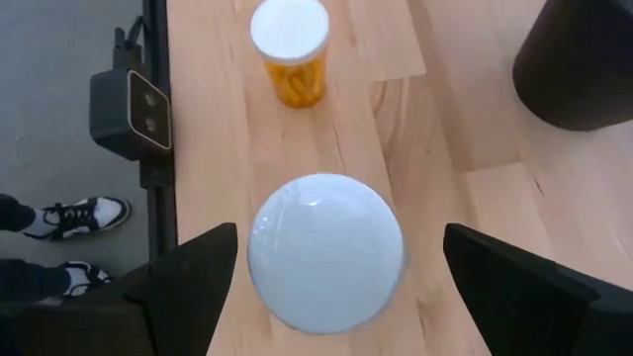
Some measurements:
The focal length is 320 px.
Q: What distance is there between the spot at pixel (218, 138) and the spot at pixel (147, 108) (cm)? A rough figure will do.
A: 5 centimeters.
Q: please estimate depth for the spot at pixel (302, 321)
Answer in cm. A rough figure will do.
A: 10 centimeters.
Q: From this vantage point, how far off is the spot at pixel (108, 103) (cm)? A rough figure will do.
A: 19 centimeters.
Q: what's the real distance the spot at pixel (505, 57) to the spot at pixel (175, 102)
Answer in cm. A rough figure will do.
A: 25 centimeters.
